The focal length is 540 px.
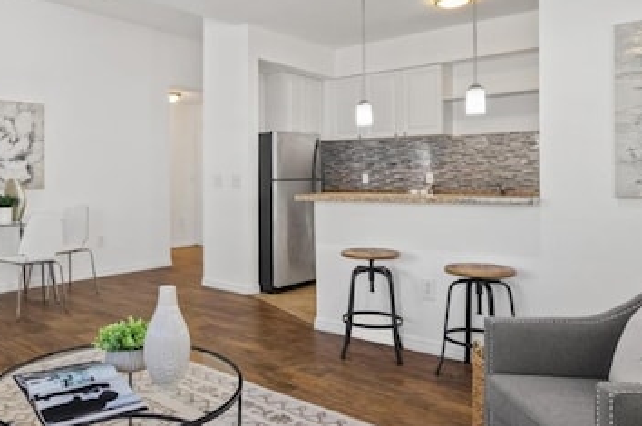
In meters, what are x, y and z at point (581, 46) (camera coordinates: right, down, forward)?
(1.32, -0.88, 2.98)

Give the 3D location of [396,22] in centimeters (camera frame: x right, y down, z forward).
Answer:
(72, -190, 540)

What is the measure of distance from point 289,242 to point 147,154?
7.37 feet

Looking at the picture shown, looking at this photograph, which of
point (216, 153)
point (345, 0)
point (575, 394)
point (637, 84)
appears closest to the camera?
point (575, 394)

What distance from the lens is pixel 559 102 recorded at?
3.06m

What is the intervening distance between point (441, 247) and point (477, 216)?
0.31 m

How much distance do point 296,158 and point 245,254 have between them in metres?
1.14

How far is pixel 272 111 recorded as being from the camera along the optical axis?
5972 mm

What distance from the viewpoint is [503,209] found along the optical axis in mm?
3430

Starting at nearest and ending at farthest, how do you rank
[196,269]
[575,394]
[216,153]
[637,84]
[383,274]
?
[575,394] < [637,84] < [383,274] < [216,153] < [196,269]

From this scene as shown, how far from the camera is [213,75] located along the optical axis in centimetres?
537

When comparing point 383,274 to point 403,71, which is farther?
point 403,71

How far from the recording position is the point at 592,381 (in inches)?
83.1

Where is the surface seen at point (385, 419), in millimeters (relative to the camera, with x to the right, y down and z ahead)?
(278, 958, 2676)

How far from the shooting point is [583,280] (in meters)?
3.05

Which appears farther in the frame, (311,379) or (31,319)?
(31,319)

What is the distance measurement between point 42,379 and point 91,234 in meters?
4.24

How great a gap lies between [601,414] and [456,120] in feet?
15.6

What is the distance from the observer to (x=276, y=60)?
553cm

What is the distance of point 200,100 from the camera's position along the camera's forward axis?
847 centimetres

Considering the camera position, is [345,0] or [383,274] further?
[345,0]

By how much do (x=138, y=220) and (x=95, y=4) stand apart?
2.54 m

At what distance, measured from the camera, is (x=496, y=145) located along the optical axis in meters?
5.74
